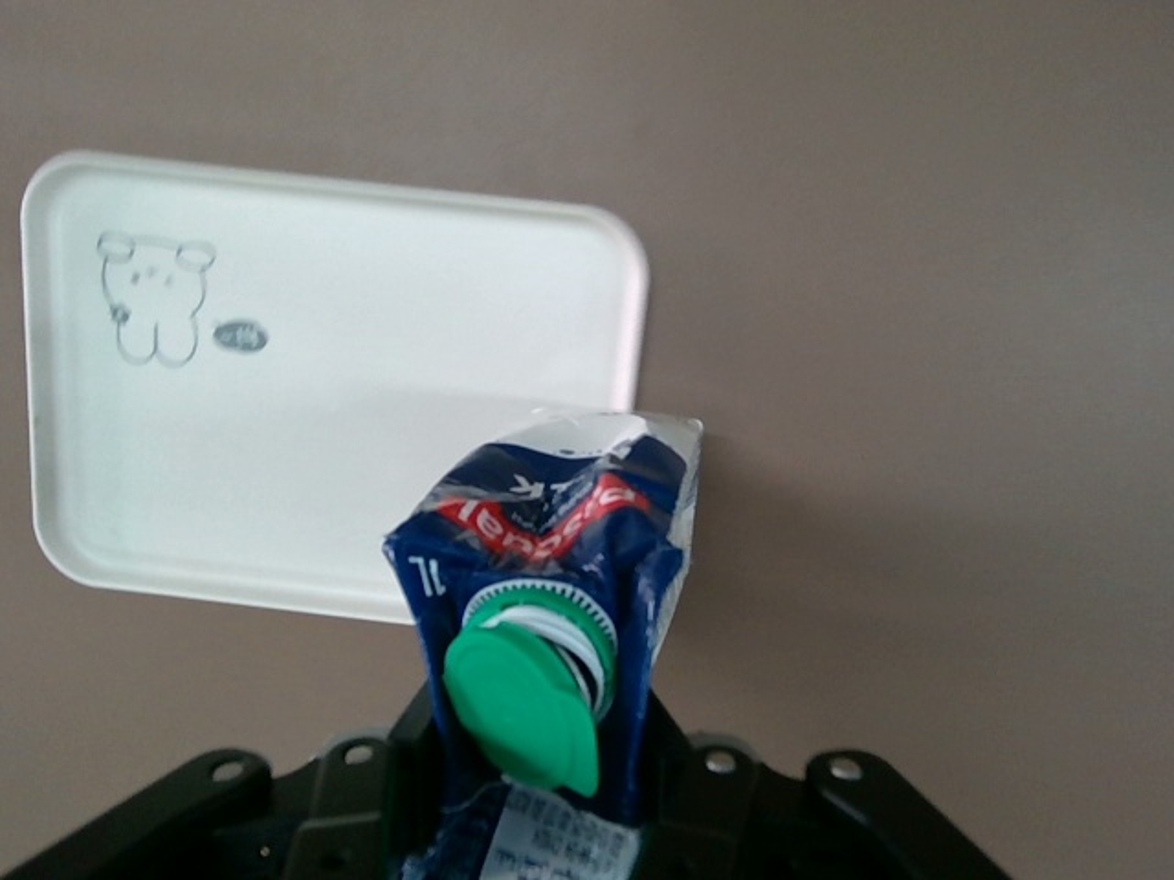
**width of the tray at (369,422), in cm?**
25.7 centimeters

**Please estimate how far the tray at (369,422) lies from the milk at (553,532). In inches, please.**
9.5 inches

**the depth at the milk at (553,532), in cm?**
14.2 centimeters

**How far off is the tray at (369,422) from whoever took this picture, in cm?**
35.9 centimeters

